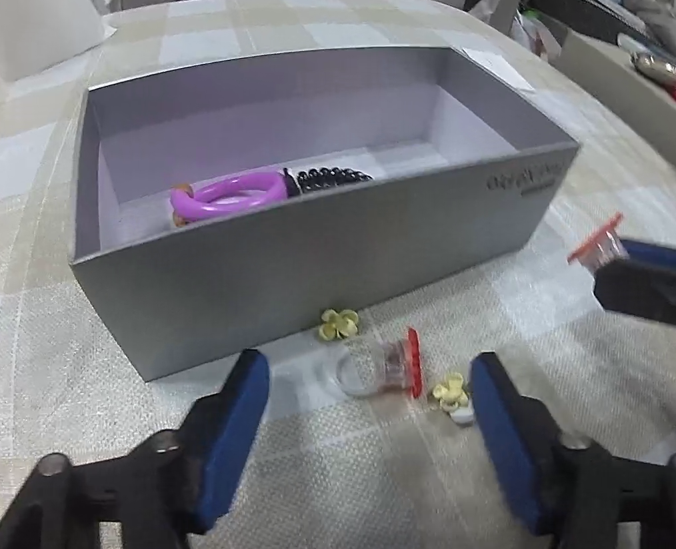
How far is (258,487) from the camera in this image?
0.367ft

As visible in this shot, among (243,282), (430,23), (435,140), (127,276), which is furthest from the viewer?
(430,23)

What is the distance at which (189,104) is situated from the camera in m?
0.158

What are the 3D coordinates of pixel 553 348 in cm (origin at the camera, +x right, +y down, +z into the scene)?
(9.0, 3.2, 15.4)

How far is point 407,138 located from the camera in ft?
0.752

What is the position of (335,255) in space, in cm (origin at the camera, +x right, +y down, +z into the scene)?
(-0.1, -0.6, 12.3)

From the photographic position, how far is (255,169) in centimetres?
19.9

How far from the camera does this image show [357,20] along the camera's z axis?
39.4 centimetres

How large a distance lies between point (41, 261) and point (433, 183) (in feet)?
0.557

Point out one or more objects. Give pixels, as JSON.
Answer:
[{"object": "checked tabletop", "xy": [0, 339]}, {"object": "purple bangle", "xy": [227, 199]}, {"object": "black coiled hair tie", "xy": [330, 177]}]

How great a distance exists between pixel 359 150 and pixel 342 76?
0.157ft

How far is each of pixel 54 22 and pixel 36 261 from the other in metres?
0.281

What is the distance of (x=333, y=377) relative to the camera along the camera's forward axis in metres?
0.139

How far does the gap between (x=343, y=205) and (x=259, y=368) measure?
1.96 inches

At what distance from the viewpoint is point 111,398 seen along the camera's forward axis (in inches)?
4.82

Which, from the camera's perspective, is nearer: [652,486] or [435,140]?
[652,486]

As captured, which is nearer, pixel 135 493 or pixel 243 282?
pixel 135 493

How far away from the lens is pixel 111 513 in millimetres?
63
